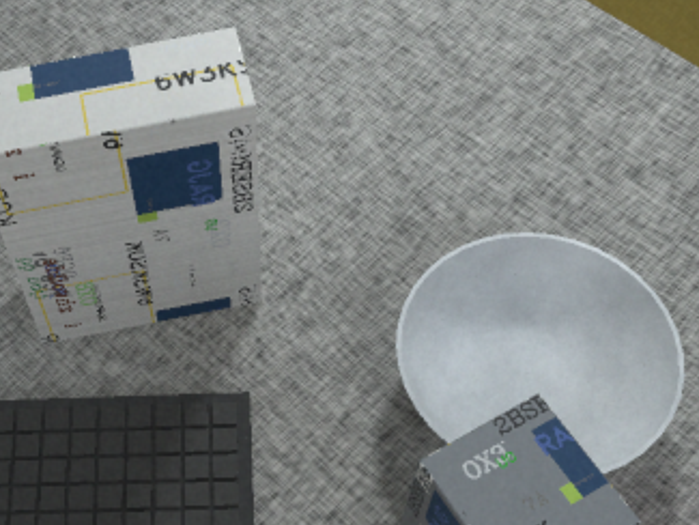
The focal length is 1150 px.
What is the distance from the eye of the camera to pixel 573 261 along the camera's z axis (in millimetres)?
807

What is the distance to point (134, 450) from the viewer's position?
0.748 metres

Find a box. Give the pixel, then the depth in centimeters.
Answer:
(123,181), 67.1 centimeters

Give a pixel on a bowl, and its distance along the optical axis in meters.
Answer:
(540,341), 0.822 meters

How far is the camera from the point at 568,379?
0.809m

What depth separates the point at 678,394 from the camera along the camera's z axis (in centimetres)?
74.4

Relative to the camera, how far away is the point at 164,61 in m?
0.659

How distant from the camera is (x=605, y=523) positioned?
1.814 ft

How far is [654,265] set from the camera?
34.05 inches

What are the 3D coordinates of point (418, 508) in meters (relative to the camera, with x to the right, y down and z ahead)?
(0.035, 0.128, 0.601)

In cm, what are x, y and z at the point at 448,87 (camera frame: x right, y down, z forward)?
(7.5, -13.8, 94.4)

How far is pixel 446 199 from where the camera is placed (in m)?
0.888
